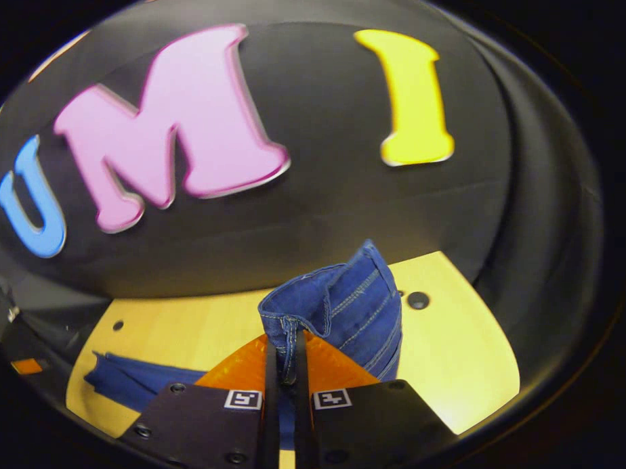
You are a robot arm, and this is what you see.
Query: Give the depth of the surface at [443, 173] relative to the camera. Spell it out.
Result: three hundred seventy-four millimetres
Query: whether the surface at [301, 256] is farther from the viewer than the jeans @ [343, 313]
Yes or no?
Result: yes
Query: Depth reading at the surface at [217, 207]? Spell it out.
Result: three hundred forty-three millimetres
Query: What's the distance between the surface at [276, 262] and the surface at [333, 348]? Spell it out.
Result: three hundred sixty-four millimetres
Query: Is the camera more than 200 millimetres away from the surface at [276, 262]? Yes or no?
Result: yes
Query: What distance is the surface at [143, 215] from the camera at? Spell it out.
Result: three hundred sixteen millimetres
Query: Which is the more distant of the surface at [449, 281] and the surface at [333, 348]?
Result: the surface at [449, 281]
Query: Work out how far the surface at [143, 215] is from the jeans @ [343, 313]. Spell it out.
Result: three hundred ninety-one millimetres
